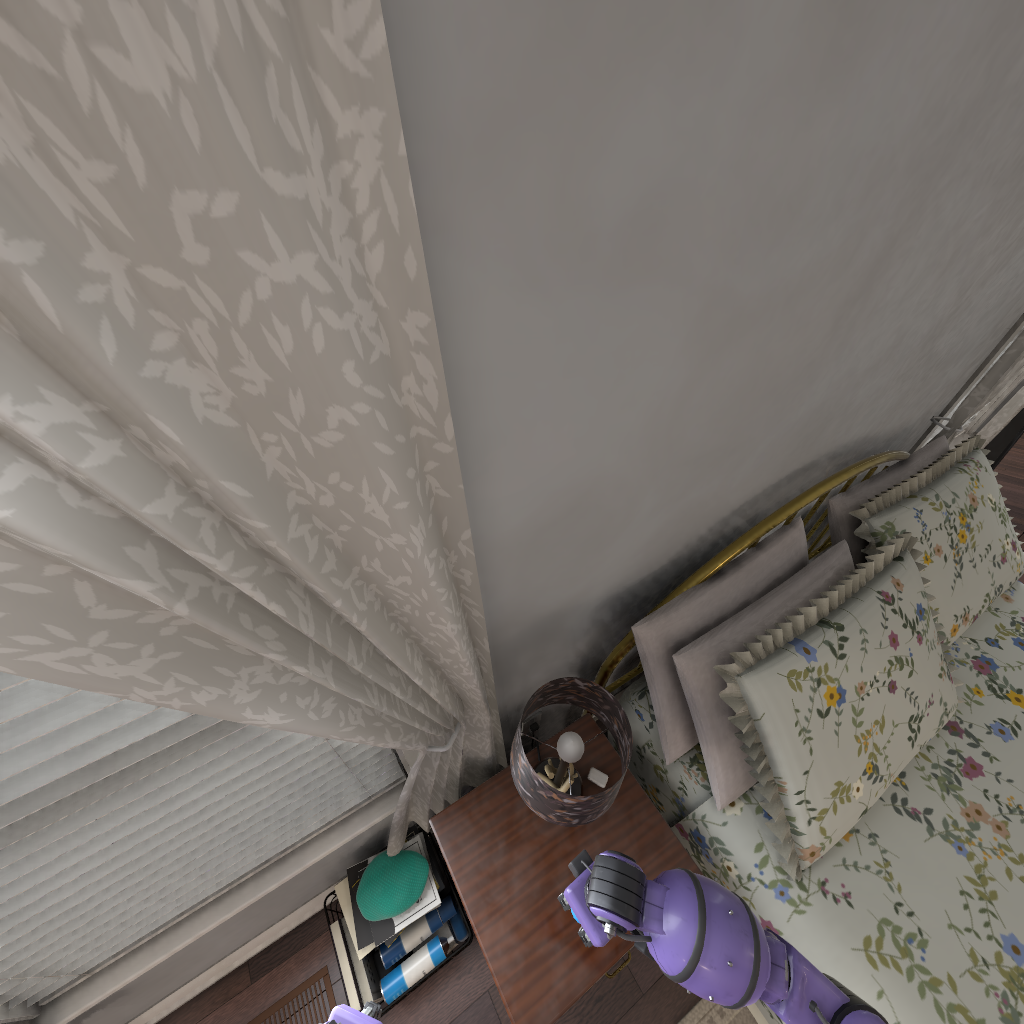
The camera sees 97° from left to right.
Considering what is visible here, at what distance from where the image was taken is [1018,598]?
1.461m

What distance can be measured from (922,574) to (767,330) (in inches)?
39.97

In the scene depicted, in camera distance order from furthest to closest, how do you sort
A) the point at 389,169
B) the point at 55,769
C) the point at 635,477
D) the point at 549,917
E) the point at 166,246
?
1. the point at 549,917
2. the point at 635,477
3. the point at 55,769
4. the point at 389,169
5. the point at 166,246

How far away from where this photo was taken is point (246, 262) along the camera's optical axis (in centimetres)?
26.1

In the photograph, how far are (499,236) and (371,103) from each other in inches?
6.67

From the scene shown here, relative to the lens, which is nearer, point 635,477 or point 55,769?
point 55,769

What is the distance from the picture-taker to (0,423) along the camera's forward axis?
0.820 ft

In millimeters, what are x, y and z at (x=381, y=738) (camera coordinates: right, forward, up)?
(-213, 736, -369)

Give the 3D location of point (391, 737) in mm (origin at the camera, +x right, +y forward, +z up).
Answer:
(-204, 763, -381)

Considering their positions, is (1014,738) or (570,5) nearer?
(570,5)

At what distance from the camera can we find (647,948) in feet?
2.113

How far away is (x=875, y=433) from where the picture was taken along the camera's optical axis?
1479mm

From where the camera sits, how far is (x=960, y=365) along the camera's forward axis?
150.7 cm

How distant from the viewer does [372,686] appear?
0.665 metres

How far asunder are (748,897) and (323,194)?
140.7 cm

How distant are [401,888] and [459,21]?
1620mm

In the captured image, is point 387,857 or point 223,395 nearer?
point 223,395

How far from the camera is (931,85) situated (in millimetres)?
584

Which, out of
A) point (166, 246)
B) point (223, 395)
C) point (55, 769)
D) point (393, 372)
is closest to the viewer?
point (166, 246)

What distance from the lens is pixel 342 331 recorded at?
314 millimetres

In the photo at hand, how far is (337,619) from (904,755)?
129.6 cm

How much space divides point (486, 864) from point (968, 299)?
5.873ft

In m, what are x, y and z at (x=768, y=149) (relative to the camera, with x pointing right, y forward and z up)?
(0.289, 0.509, 0.408)
